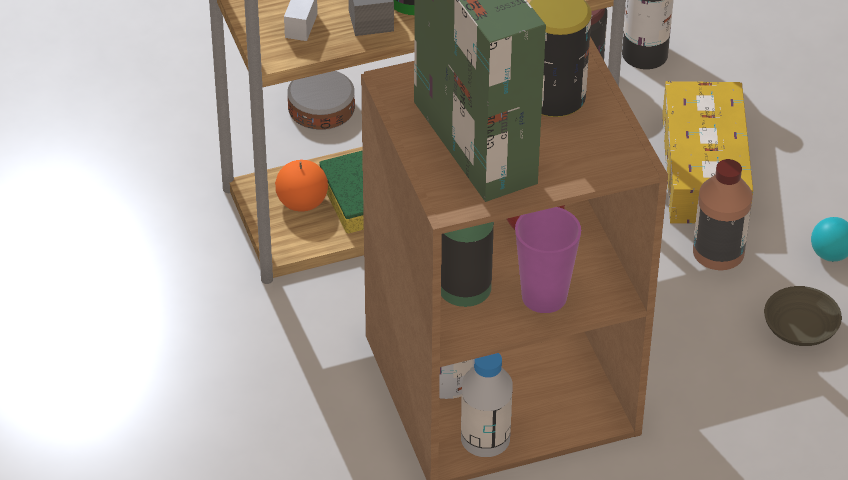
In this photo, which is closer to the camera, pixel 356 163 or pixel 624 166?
pixel 624 166

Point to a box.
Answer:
(483, 87)

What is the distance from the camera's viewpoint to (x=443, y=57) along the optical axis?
2.56m

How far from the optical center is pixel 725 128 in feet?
10.40

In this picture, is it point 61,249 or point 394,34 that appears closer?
point 394,34

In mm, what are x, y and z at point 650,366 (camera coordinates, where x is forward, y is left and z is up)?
(2978, -262, -146)

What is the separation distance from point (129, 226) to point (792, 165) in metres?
0.82

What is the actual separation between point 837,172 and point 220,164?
768mm

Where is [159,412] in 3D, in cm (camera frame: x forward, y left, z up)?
(292.6, 30.1, -19.6)

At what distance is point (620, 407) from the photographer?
292.3 cm

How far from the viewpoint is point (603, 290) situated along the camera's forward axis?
277.4cm

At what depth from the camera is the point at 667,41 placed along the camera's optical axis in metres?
3.32

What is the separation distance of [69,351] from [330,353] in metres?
0.30

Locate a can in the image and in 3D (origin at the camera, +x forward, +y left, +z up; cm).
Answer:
(564, 54), at (260.1, -14.2, 18.7)

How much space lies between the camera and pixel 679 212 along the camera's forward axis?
312.4cm

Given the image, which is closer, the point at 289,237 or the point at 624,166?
the point at 624,166

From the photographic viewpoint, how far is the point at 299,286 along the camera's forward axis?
3.06 meters

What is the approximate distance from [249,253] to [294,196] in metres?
0.09

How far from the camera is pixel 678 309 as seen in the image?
304.0cm
